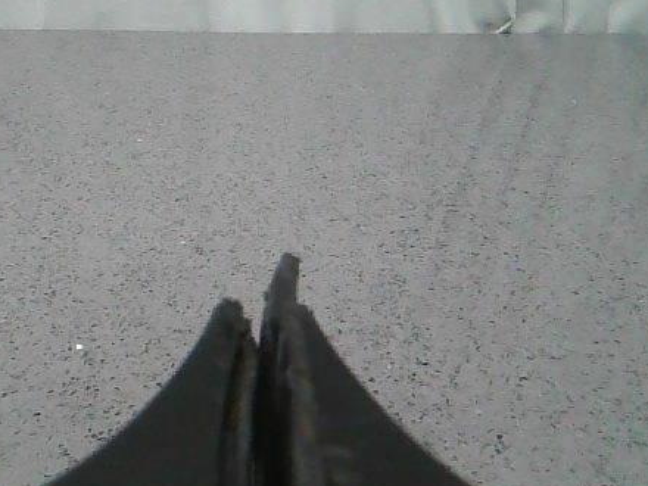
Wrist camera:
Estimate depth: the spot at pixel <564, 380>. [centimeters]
36.4

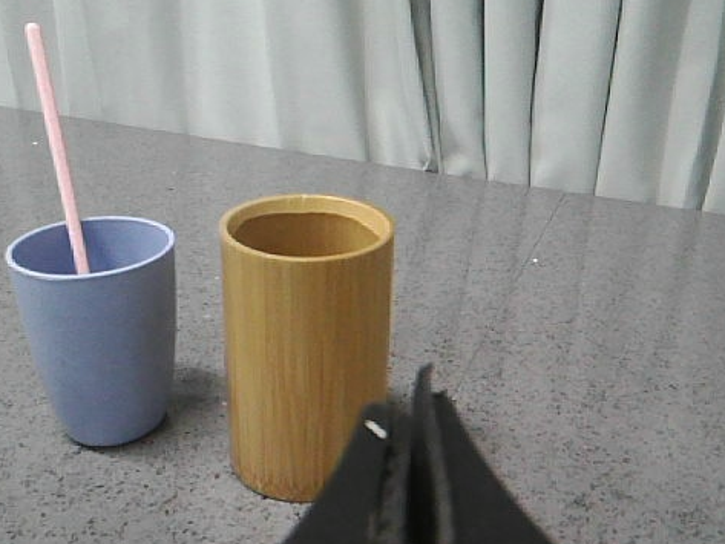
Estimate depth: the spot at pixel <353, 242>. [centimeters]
38.4

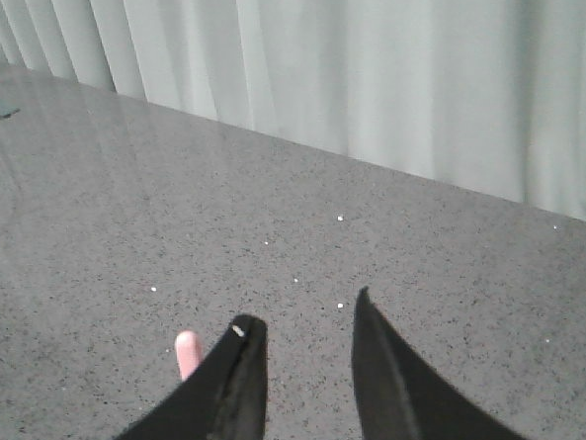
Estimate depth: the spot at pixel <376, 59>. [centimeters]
62.1

